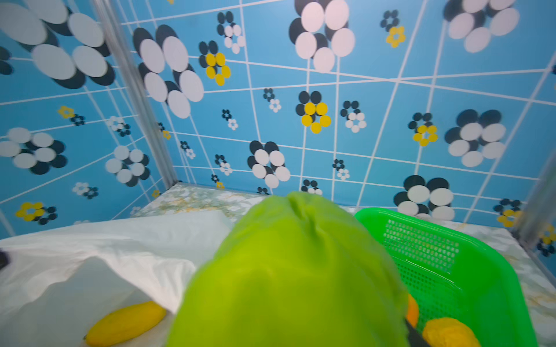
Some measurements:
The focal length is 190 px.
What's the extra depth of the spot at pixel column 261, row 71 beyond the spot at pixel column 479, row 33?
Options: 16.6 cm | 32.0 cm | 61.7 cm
16.6 cm
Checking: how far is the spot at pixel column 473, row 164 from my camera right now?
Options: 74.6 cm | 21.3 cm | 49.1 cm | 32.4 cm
49.1 cm
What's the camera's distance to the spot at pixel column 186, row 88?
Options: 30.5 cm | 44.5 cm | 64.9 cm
64.9 cm
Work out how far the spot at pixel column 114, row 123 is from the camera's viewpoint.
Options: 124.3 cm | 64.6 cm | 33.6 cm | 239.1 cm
64.6 cm
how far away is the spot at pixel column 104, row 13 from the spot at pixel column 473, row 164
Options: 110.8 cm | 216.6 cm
110.8 cm
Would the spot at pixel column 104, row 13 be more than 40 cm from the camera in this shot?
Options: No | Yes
Yes
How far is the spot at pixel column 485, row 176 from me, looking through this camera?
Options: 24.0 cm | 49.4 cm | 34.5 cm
49.4 cm
